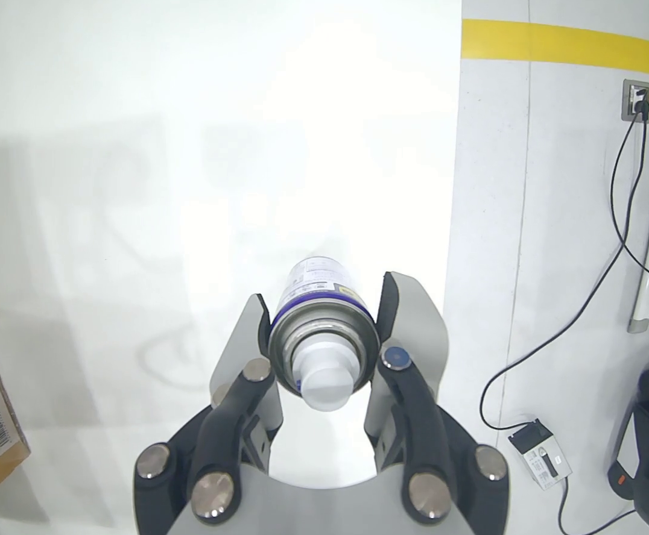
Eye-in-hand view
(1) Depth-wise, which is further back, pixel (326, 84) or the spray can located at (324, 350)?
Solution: pixel (326, 84)
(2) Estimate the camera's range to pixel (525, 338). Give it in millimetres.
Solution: 880
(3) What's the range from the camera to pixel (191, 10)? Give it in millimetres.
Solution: 180
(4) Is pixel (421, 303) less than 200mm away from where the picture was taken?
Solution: Yes.
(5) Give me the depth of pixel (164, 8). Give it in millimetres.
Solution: 179
